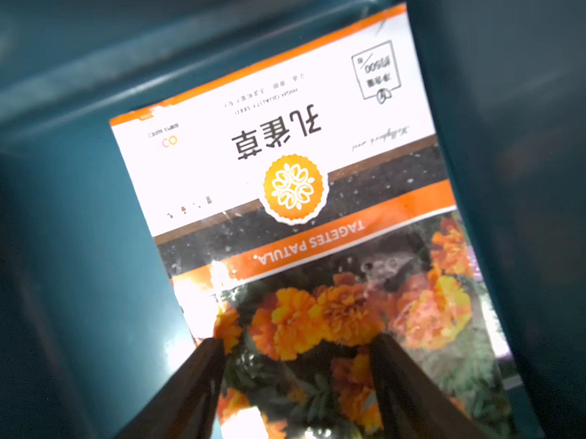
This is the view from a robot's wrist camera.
Question: Measure the sideways offset of the orange bag @ (283,182) from the jaws. [millimeters]
Answer: left 5 millimeters

Question: Along the approach direction, how far must the gripper still advance to reach the orange bag @ (283,182)? [millimeters]
Answer: about 25 millimeters

Question: In the eye-in-hand camera, how far vertically is the orange bag @ (283,182) from the gripper's approach line? [millimeters]
Answer: up 57 millimeters

